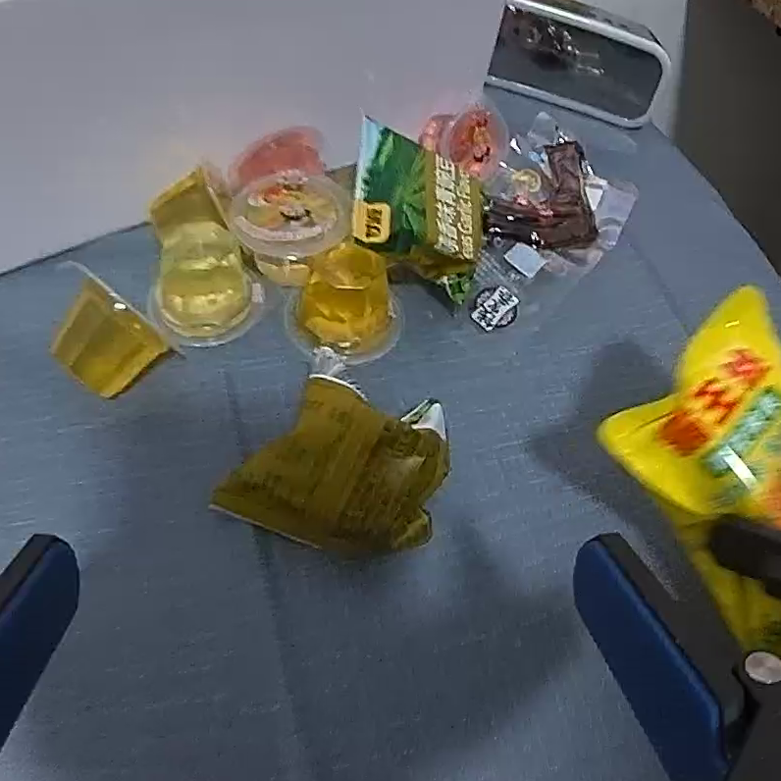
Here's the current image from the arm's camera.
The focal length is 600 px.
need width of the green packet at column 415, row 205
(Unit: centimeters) 5.6 cm
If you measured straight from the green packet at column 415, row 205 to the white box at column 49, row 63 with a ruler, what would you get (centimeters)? 14.5 cm
